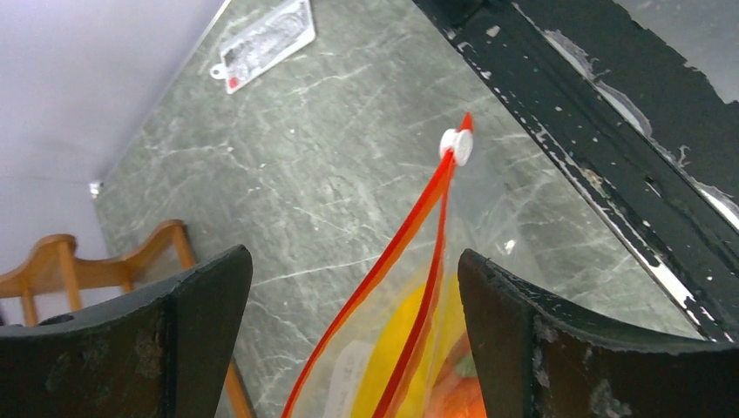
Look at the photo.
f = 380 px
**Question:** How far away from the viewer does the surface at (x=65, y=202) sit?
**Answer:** Maybe 73.2 cm.

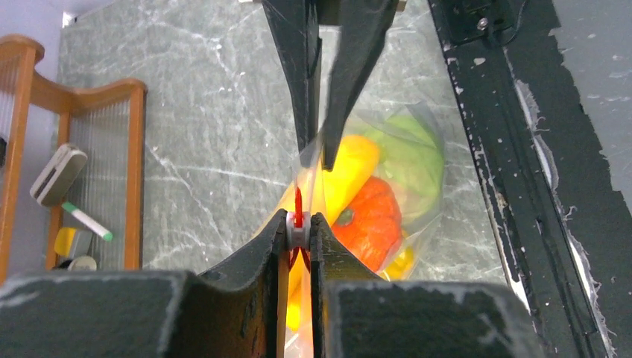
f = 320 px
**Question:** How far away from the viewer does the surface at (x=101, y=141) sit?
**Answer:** Maybe 56.1 cm.

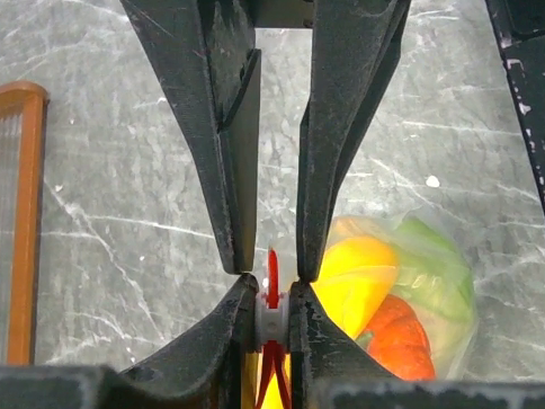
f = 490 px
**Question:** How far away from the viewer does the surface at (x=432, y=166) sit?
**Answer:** Maybe 38.5 cm.

